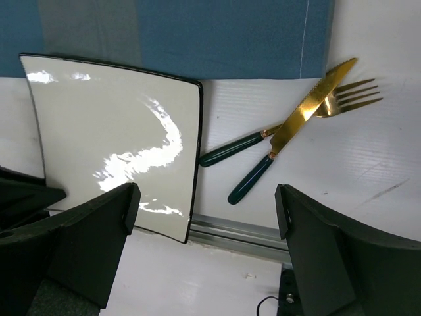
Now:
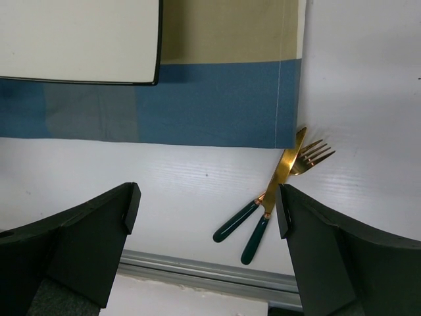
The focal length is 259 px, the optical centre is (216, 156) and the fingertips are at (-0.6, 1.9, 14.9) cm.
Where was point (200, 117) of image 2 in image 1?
[211, 42]
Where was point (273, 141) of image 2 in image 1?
[298, 69]
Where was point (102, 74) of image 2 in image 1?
out of view
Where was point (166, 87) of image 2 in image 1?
[172, 6]
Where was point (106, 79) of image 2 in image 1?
out of view
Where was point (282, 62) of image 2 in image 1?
out of view
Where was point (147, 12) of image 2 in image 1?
out of view
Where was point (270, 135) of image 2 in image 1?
[295, 61]
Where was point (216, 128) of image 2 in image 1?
[230, 54]
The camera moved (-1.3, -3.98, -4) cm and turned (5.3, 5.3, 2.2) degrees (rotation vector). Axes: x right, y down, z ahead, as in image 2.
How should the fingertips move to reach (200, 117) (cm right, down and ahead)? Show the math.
In image 1: (211, 42)
Lens distortion: small
With the camera's turn undone = (211, 42) rotated by (-5.3, -5.3, -2.2) degrees = (184, 70)
Shift in y = 70 - 117 = -47 px
Pixels from centre = 70 - 156 = -86 px
Depth = (focal length · move down - pixels from centre · move ahead) / shift = (259 · (-3.98) - (-86) · (-4)) / (-47) = (-1030.82 - 344) / (-47) = -1374.82 / (-47) = 29.3 cm
Right of the camera = (x - centre x) · depth / focal length = (200 - 216) · 29.3 / 259 = -1.8 cm
Down from the camera = (y - centre y) · depth / focal length = (117 - 156) · 29.3 / 259 = -4.4 cm
From the fingertips = (right, down, depth) - fingertips = (-1.8, -4.4, 29.3) - (-0.6, 1.9, 14.9) = (-1.2, -6.3, 14.4) cm
Between the fingers? no
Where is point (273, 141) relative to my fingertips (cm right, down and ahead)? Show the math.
In image 1: (298, 69)
Lens distortion: small
With the camera's turn undone = (298, 69) rotated by (-5.3, -5.3, -2.2) degrees = (268, 94)
Shift in y = 94 - 141 = -47 px
Pixels from centre = 94 - 156 = -62 px
Depth = (focal length · move down - pixels from centre · move ahead) / shift = (259 · (-3.98) - (-62) · (-4)) / (-47) = (-1030.82 - 248) / (-47) = -1278.82 / (-47) = 27.2 cm
Right of the camera = (x - centre x) · depth / focal length = (273 - 216) · 27.2 / 259 = 6.0 cm
Down from the camera = (y - centre y) · depth / focal length = (141 - 156) · 27.2 / 259 = -1.6 cm
From the fingertips = (right, down, depth) - fingertips = (6.0, -1.6, 27.2) - (-0.6, 1.9, 14.9) = (6.6, -3.5, 12.3) cm
Between the fingers? no
